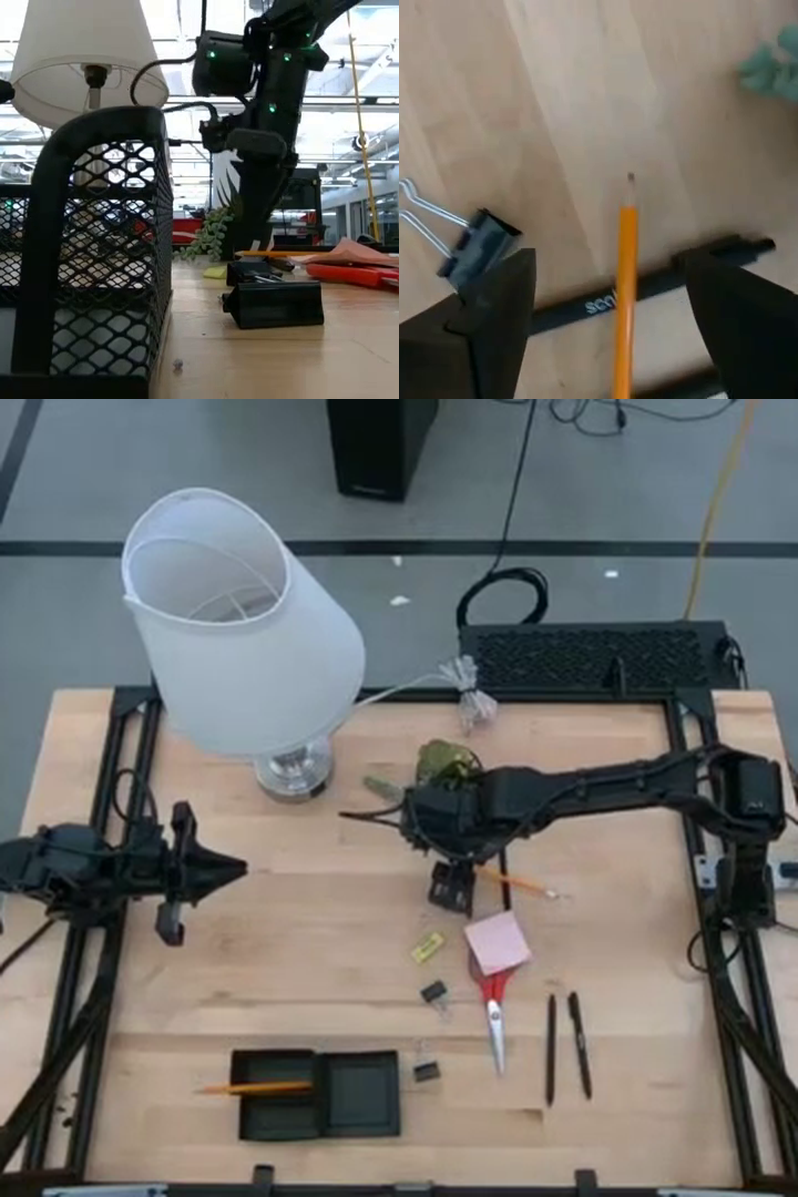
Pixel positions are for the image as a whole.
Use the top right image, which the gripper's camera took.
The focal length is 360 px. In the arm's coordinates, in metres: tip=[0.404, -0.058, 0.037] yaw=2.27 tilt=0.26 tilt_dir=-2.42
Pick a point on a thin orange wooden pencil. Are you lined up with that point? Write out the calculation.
Thin orange wooden pencil: pixel (625, 290)
Going straight down, the gripper lands at: (601, 234)
Offset right in the picture ~ 0.010 m
Offset up in the picture ~ -0.020 m
Picture right, in the arm's axes = (cos(yaw), sin(yaw)) = (cos(2.27), sin(2.27)) = (-0.644, 0.765)
Picture up, in the arm's axes = (-sin(yaw), cos(yaw)) = (-0.765, -0.644)
Move = offset right * picture right + offset up * picture up = 0.010 * (-0.644, 0.765) + (-0.020) * (-0.765, -0.644) = (0.009, 0.021) m
Goal = tip + move = (0.404, -0.058) + (0.009, 0.021) = (0.413, -0.037) m
Length of the move = sqrt(0.009**2 + 0.021**2) = 0.023 m
Lined up (within 0.02 m)? 0.023 >= 0.02, so no
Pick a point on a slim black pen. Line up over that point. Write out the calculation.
Slim black pen: pixel (663, 281)
Going straight down, the gripper lands at: (601, 234)
Offset right in the picture ~ 0.026 m
Offset up in the picture ~ -0.019 m
Picture right, in the arm's axes = (cos(yaw), sin(yaw)) = (cos(2.27), sin(2.27)) = (-0.644, 0.765)
Picture up, in the arm's axes = (-sin(yaw), cos(yaw)) = (-0.765, -0.644)
Move = offset right * picture right + offset up * picture up = 0.026 * (-0.644, 0.765) + (-0.019) * (-0.765, -0.644) = (-0.002, 0.032) m
Goal = tip + move = (0.404, -0.058) + (-0.002, 0.032) = (0.402, -0.026) m
Length of the move = sqrt((-0.002)**2 + 0.032**2) = 0.032 m
Lined up before the move (within 0.02 m)? 0.032 >= 0.02, so no
